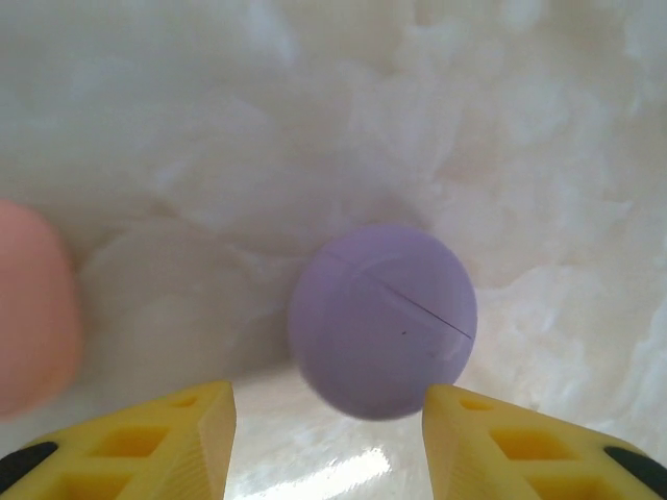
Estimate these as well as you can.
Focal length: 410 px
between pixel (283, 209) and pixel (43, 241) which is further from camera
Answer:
Pixel (283, 209).
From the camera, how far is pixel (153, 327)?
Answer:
99 mm.
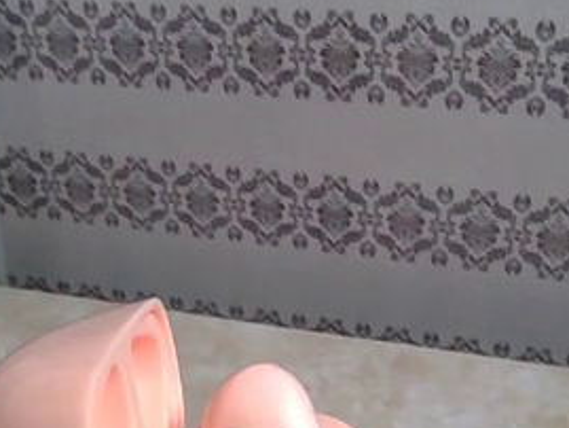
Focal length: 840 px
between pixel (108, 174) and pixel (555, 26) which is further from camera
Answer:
Pixel (108, 174).
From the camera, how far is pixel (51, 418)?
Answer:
66 mm.
